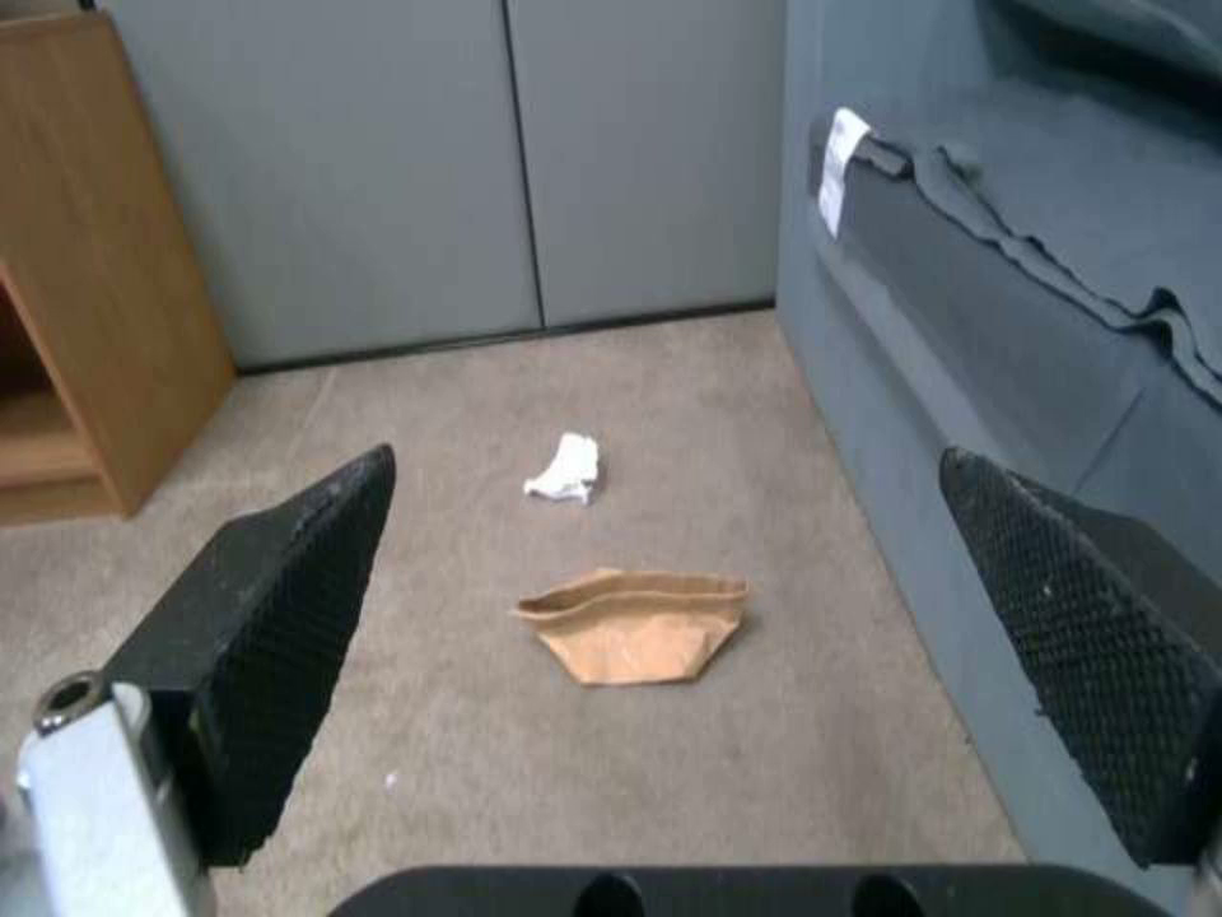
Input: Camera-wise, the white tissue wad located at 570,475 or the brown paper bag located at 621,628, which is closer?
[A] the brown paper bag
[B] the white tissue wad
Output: A
